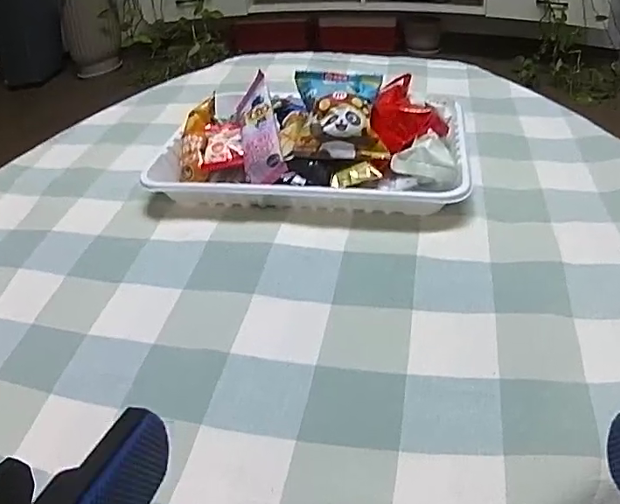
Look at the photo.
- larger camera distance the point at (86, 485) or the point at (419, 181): The point at (419, 181).
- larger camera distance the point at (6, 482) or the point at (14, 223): The point at (14, 223).
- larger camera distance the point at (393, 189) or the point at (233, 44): The point at (233, 44).
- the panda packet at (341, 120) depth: 0.441 m.
